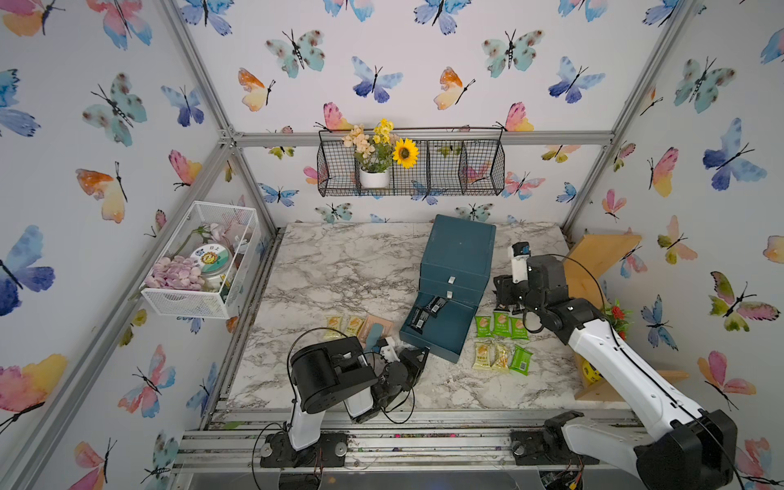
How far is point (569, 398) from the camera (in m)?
0.83
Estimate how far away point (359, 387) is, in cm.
51.0
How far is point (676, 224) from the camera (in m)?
0.75
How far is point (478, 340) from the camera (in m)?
0.94
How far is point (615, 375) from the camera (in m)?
0.48
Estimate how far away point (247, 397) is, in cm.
83.6
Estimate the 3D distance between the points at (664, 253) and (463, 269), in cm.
51.0
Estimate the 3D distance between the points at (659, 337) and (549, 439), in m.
0.43
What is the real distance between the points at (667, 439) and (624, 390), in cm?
8.2
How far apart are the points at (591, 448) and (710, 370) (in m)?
0.35
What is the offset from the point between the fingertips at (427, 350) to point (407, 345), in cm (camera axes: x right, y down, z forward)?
-5.6, -0.3, 3.8
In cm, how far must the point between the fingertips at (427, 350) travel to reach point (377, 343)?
14.4
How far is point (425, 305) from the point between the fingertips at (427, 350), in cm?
15.0
